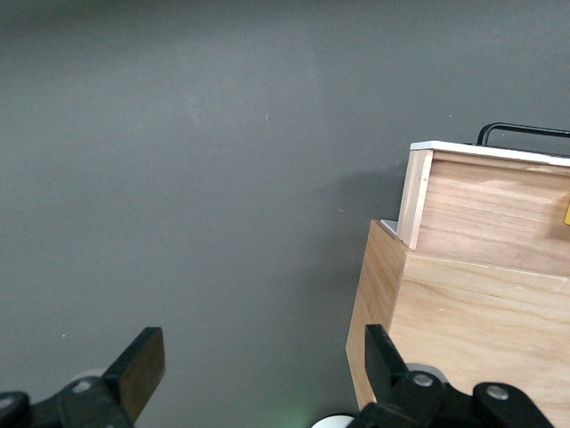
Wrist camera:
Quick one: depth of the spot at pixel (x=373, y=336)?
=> Approximately 13.9 centimeters
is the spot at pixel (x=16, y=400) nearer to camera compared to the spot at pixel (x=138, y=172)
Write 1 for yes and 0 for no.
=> 1
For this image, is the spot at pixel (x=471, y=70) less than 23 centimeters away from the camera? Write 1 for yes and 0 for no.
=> 0
